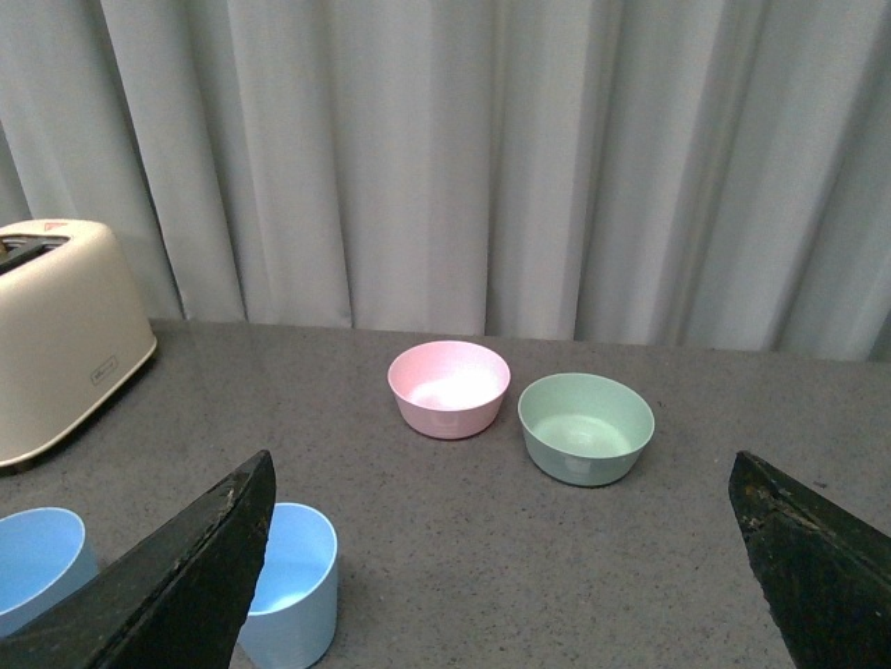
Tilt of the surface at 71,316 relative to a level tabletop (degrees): 87
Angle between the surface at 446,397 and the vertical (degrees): 81
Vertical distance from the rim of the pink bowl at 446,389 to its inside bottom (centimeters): 4.2
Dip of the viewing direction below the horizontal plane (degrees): 29
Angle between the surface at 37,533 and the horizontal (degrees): 77
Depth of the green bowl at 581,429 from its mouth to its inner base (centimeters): 4.3
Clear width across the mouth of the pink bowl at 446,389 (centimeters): 11.3
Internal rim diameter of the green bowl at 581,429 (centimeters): 11.1
